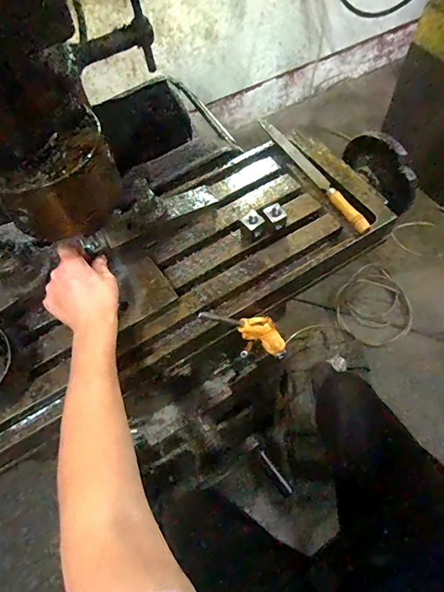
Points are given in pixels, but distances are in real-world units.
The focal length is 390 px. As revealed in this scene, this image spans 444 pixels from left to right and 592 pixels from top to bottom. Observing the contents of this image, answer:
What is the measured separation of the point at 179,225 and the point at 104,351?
0.232 metres

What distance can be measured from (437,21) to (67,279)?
5.699ft

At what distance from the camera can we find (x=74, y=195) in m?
0.483

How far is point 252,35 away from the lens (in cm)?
169.0

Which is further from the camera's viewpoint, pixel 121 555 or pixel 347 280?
pixel 347 280

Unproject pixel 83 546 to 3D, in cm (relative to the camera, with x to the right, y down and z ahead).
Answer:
(-9.3, 16.7, 25.5)

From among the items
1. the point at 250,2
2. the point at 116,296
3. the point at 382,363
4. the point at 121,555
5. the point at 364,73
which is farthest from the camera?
the point at 364,73

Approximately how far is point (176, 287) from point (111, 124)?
1.242 feet

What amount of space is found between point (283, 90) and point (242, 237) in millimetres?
1729

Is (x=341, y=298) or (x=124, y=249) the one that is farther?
(x=341, y=298)

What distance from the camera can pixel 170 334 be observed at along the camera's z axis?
1.621 feet

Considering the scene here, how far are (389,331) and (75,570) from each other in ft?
4.548

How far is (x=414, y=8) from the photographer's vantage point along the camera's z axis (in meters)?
1.873

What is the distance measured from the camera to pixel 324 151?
636 mm

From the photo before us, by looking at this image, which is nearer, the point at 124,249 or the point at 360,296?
the point at 124,249

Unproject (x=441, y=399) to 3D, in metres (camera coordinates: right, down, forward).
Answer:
(0.756, 0.358, 1.330)

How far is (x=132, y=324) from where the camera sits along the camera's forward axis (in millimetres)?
477

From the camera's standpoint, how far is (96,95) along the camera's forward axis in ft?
4.966

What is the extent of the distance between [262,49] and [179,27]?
1.518ft

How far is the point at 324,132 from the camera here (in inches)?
73.26

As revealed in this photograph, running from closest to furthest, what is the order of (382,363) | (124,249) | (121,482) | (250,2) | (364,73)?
(121,482) → (124,249) → (382,363) → (250,2) → (364,73)

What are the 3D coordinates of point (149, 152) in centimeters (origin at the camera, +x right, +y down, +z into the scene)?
(-14.0, -27.4, 74.6)

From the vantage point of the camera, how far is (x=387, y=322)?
144.4cm
